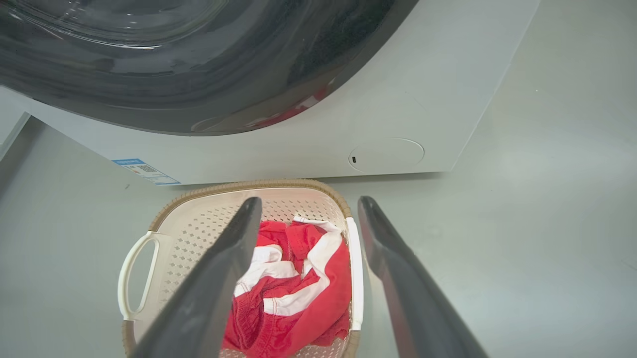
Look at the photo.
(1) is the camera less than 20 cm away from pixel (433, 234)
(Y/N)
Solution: N
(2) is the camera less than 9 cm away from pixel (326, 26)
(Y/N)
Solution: N
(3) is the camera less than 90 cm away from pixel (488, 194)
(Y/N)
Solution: Y
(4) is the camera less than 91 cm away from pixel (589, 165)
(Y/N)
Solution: Y
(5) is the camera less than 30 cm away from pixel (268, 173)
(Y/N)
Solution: N
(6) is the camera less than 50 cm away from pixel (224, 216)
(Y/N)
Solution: Y
